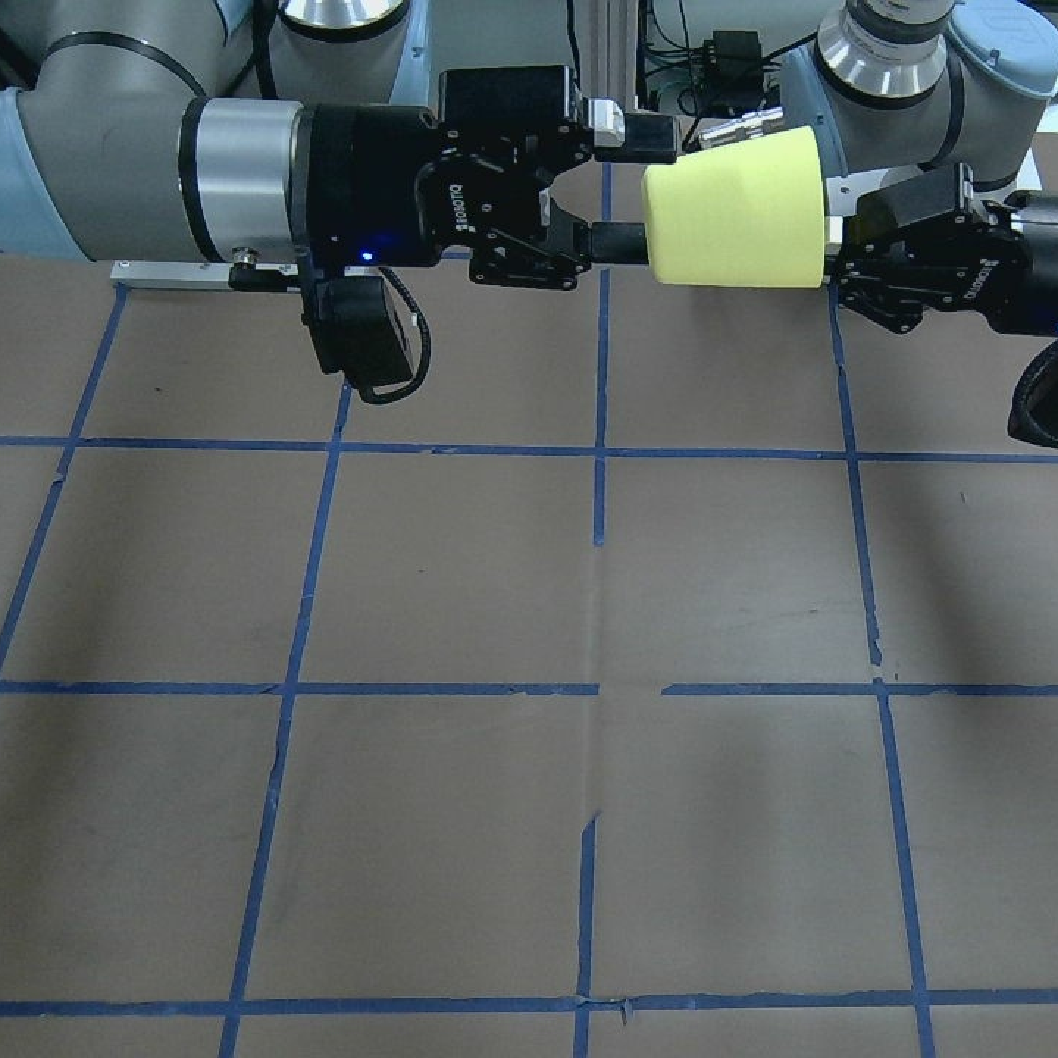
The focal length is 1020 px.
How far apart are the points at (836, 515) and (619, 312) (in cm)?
31.5
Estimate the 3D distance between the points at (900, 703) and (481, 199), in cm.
55.5
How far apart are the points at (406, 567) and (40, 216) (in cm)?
47.4
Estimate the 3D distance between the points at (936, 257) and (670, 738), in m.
0.455
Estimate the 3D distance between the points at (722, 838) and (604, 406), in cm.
42.4
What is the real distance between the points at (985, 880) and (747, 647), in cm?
26.1
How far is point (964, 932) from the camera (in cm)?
76.9
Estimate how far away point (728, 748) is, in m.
0.831
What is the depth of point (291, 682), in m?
0.841
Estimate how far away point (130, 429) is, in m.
0.953
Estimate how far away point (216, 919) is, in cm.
75.0
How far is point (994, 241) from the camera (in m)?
0.513
